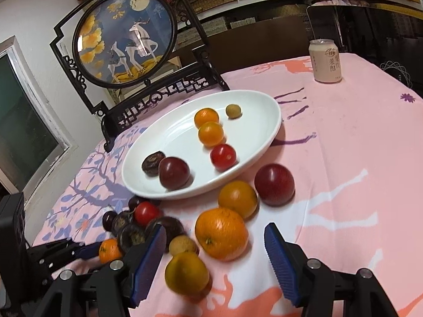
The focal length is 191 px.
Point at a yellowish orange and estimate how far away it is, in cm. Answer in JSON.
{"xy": [186, 273], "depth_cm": 12.7}
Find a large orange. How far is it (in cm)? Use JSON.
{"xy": [221, 234], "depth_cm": 13.3}
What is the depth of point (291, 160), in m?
0.203
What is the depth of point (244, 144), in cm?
24.8
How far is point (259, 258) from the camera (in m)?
0.142
